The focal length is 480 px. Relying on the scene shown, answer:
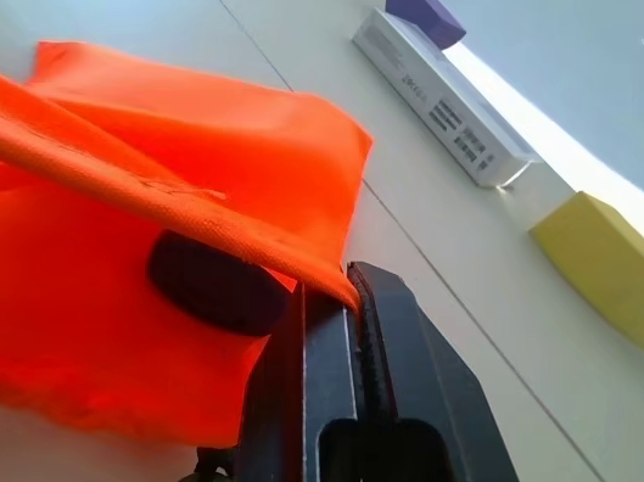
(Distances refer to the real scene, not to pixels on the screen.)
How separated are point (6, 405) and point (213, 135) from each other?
0.322 feet

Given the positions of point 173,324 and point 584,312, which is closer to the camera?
point 173,324

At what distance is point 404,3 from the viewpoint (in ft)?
1.815

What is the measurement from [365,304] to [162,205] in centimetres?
3.3

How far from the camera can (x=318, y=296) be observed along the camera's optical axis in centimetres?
7.4

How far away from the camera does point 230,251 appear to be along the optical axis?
0.227 feet

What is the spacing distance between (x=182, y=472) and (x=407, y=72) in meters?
0.393

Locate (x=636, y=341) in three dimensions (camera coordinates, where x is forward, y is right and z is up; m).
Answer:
(0.367, 0.235, -0.075)

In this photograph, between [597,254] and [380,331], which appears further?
[597,254]

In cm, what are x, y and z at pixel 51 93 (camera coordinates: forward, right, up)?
(15.4, -8.9, 4.9)

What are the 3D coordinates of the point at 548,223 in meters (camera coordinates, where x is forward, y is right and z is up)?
(0.386, 0.177, 0.014)

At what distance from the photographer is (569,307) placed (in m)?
0.338

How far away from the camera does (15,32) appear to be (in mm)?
182

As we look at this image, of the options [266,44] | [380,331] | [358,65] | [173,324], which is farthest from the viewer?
[358,65]

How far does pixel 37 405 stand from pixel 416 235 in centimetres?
21.0

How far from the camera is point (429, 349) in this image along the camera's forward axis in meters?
0.067

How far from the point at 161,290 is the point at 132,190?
0.221 feet

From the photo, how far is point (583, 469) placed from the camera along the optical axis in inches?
8.34

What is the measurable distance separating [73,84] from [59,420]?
0.387 ft

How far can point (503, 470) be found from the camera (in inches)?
2.24

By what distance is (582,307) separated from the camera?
354mm

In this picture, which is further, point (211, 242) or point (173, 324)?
point (173, 324)

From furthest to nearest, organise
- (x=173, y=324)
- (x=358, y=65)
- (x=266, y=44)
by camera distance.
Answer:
(x=358, y=65), (x=266, y=44), (x=173, y=324)
